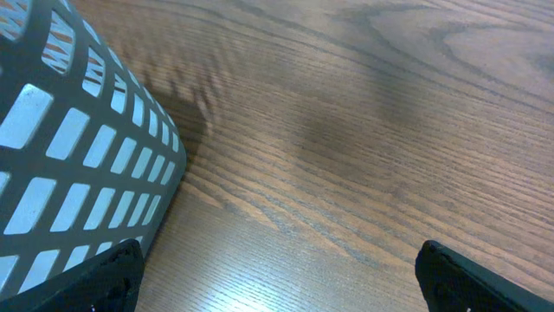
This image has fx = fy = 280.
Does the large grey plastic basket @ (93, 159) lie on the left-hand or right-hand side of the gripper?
Left, I think.

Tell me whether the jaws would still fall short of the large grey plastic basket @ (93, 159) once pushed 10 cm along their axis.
no

